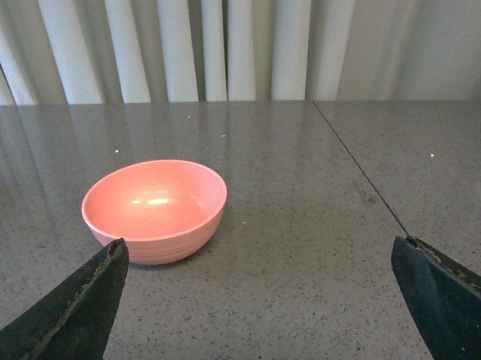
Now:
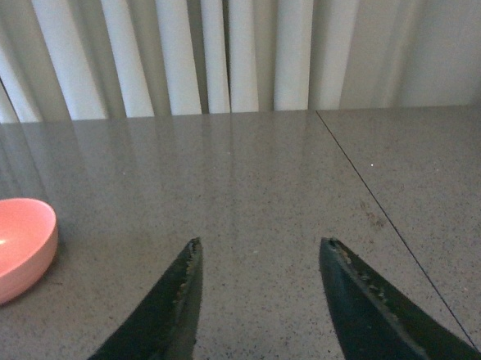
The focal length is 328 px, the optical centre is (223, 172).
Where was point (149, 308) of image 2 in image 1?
on the gripper
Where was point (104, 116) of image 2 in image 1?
[101, 101]
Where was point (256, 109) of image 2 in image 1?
[253, 98]
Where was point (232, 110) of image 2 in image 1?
[229, 99]
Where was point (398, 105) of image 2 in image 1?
[395, 99]
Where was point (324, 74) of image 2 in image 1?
[321, 65]
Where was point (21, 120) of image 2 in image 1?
[18, 103]
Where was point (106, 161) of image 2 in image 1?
[100, 140]
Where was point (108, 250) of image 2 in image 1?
hidden
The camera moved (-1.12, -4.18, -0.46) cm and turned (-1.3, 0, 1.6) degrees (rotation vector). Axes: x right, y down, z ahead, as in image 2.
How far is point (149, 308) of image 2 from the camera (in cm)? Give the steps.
Match in image 1: it moves with the camera, so can't triangulate
Estimated depth ~ 6.9 cm
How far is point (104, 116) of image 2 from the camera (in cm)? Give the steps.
Match in image 1: (101, 101)
Lens distortion: small
Corrected for the turn = (101, 101) rotated by (1.3, 0, -1.6) degrees = (98, 97)
Parallax in y = 97 - 116 = -19 px
Pixels from centre = 97 - 172 = -75 px
Depth = (focal length * move down - pixels from centre * move ahead) / parallax = (328 * (-4.18) - (-75) * (-0.46)) / (-19) = (-1371.04 - 34.5) / (-19) = -1405.54 / (-19) = 74.0 cm
